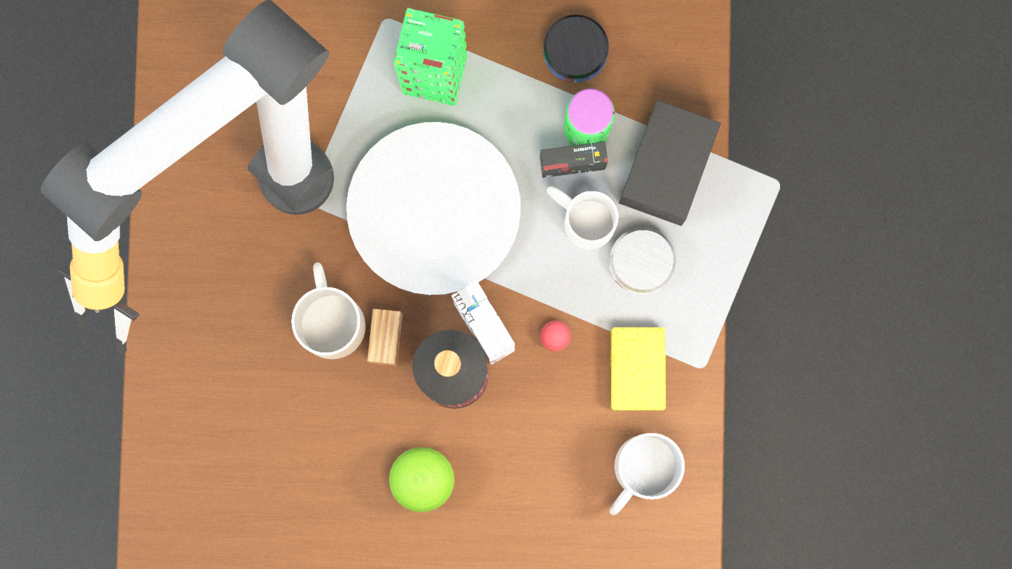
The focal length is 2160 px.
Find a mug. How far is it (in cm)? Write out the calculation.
Pixel: (327, 320)
Edge pixels: (298, 340), (347, 295)
Span in pixels = √((347 - 298)² + (340 - 295)²) = 67 px
Physical span ≈ 8.6 cm
Depth = focal length × physical span / span in pixels = 2160 × 8.6 / 67 = 277.3 cm
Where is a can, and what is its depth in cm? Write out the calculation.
Pixel: (575, 48)
Edge pixels: (575, 14), (575, 82)
Span in pixels = 82 - 14 = 68 px
Physical span ≈ 8.9 cm
Depth = focal length × physical span / span in pixels = 2160 × 8.9 / 68 = 282.7 cm
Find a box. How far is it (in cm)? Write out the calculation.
Pixel: (483, 322)
Edge pixels: (463, 288), (504, 357)
Span in pixels = √((504 - 463)² + (357 - 288)²) = 80 px
Physical span ≈ 9.8 cm
Depth = focal length × physical span / span in pixels = 2160 × 9.8 / 80 = 264.6 cm
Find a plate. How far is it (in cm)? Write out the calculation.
Pixel: (433, 208)
Edge pixels: (347, 208), (520, 208)
Span in pixels = 520 - 347 = 173 px
Physical span ≈ 22.4 cm
Depth = focal length × physical span / span in pixels = 2160 × 22.4 / 173 = 279.7 cm
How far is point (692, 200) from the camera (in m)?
2.74
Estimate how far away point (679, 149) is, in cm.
274.4
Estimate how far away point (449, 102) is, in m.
2.81
